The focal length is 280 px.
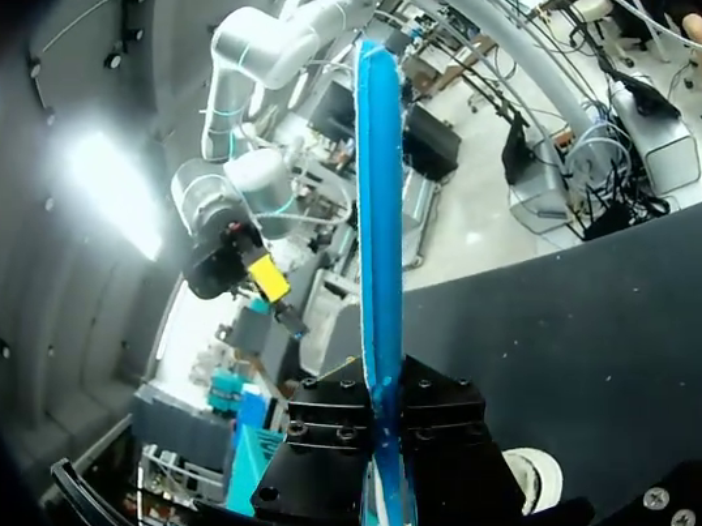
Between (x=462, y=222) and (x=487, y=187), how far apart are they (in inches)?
11.56

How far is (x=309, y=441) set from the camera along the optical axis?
2.80 inches

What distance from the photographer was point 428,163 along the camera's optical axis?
6.964ft

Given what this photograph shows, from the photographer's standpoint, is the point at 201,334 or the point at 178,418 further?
the point at 201,334

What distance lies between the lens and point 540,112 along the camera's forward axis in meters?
1.30

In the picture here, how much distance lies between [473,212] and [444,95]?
9.147 ft

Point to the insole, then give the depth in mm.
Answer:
(380, 226), 71 mm

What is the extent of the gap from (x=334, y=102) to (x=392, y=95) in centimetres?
234.5

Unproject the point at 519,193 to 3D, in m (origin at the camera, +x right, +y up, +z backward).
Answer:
(0.619, 0.261, -0.859)

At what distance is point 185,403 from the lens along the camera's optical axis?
1.44 metres

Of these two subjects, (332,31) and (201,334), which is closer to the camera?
(332,31)

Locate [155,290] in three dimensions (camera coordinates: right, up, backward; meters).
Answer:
(-4.382, -0.600, -4.980)

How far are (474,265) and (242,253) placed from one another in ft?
4.52

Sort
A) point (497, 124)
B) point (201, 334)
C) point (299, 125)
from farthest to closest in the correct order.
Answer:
point (299, 125), point (201, 334), point (497, 124)

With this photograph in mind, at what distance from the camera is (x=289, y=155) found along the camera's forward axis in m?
1.88

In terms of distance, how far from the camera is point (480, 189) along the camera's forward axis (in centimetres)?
164.6

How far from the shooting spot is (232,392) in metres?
1.66

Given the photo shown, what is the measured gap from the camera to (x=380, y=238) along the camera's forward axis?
0.07m
